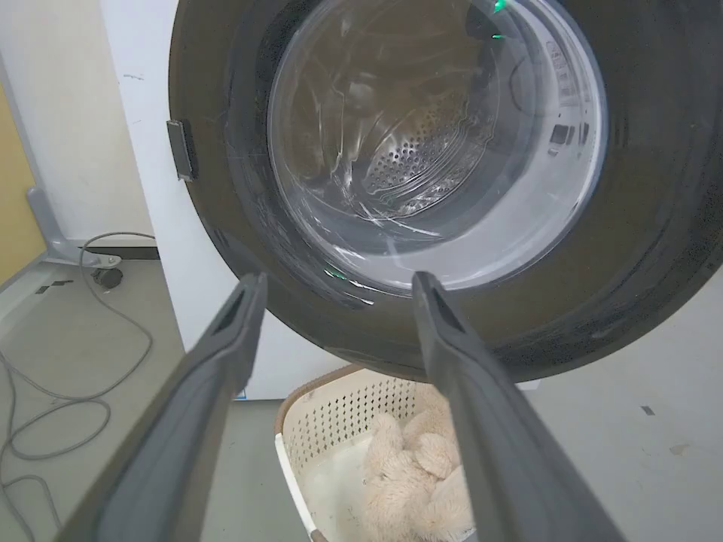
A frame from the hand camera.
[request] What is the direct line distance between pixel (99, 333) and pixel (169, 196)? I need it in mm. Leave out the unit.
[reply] 574
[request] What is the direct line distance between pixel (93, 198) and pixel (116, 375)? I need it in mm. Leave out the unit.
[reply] 526
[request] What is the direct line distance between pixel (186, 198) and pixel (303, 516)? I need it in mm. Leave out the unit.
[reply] 373
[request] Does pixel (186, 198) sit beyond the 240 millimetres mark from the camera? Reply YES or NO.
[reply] YES
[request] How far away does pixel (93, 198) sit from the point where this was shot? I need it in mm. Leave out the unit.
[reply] 951
